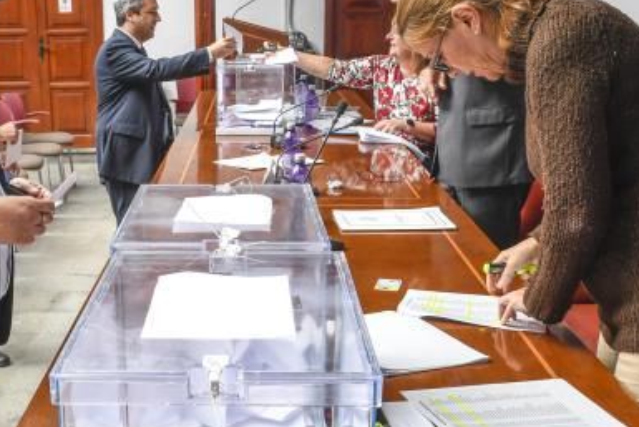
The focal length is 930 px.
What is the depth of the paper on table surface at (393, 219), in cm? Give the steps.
Edge pixels: (334, 221), (450, 218)
True span ≈ 32.3 cm
Apparent span = √((450 - 334)² + (221 - 218)²) = 116 px
Distance from the camera = focal length · true span / apparent span = 930 · 32.3 / 116 = 259.0 cm
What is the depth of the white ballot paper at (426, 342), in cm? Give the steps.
Edge pixels: (381, 369), (486, 355)
True span ≈ 19.5 cm
Apparent span = √((486 - 381)² + (369 - 355)²) = 106 px
Distance from the camera = focal length · true span / apparent span = 930 · 19.5 / 106 = 171.1 cm
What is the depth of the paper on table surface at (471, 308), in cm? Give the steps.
Edge pixels: (398, 305), (546, 327)
True span ≈ 30.6 cm
Apparent span = √((546 - 398)² + (327 - 305)²) = 150 px
Distance from the camera = focal length · true span / apparent span = 930 · 30.6 / 150 = 189.7 cm
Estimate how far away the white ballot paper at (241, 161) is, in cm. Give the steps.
Edge pixels: (216, 163), (274, 158)
True span ≈ 21.5 cm
Apparent span = √((274 - 216)² + (163 - 158)²) = 58 px
Distance from the camera = focal length · true span / apparent span = 930 · 21.5 / 58 = 344.7 cm
